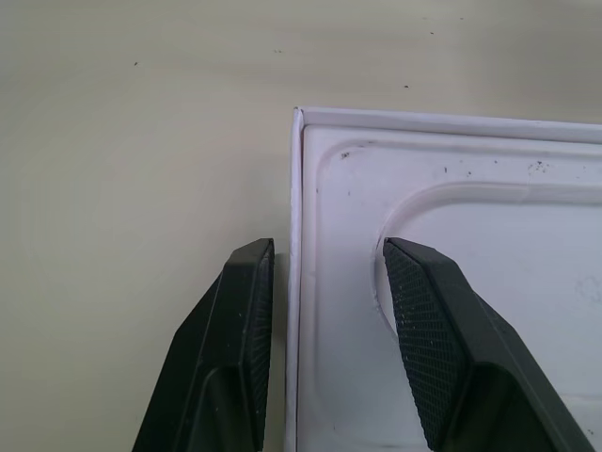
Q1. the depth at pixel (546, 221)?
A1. Estimated at 11.3 cm.

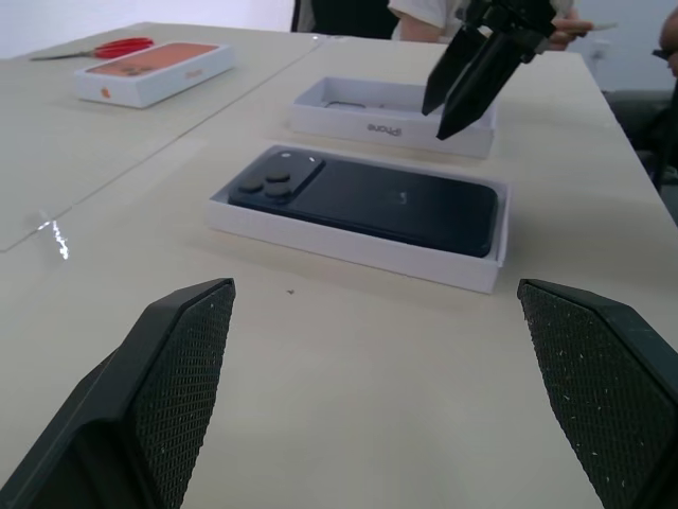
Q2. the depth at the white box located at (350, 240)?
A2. Estimated at 22.8 cm.

